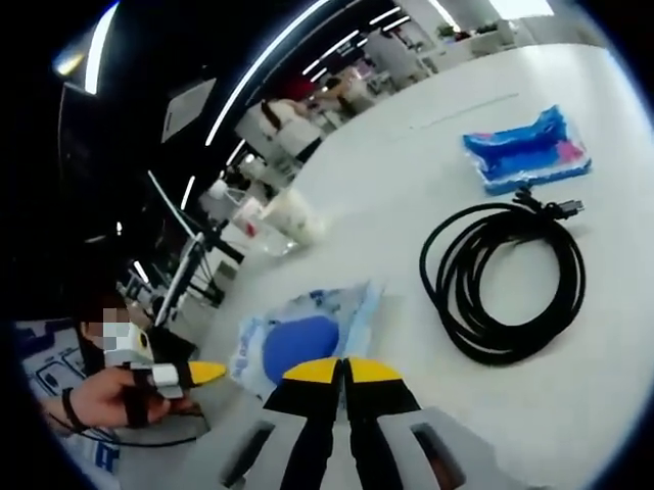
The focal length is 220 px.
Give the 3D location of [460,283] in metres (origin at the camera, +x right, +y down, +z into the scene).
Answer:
(0.081, 0.019, 0.124)

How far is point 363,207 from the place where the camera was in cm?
29.2

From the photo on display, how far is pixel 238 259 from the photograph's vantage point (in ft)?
2.227

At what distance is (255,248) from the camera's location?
0.563 m

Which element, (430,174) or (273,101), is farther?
(273,101)

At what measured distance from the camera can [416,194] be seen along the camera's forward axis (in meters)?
0.228

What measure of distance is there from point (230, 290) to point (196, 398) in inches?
11.48

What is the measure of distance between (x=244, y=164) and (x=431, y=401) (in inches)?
175.60

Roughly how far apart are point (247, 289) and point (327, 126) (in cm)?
336.5

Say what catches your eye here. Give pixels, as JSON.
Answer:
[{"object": "blue pouch", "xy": [527, 150]}, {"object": "coiled black cable", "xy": [503, 280]}]

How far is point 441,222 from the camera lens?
0.587 feet

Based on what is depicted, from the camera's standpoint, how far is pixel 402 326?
147 millimetres

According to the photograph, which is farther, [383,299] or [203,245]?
[203,245]

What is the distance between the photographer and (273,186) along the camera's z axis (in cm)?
373.5

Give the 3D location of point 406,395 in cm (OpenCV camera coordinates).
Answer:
(2.7, 5.5, 6.8)

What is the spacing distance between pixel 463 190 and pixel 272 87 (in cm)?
413.8

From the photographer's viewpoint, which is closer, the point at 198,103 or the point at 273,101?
the point at 273,101

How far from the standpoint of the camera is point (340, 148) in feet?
2.027
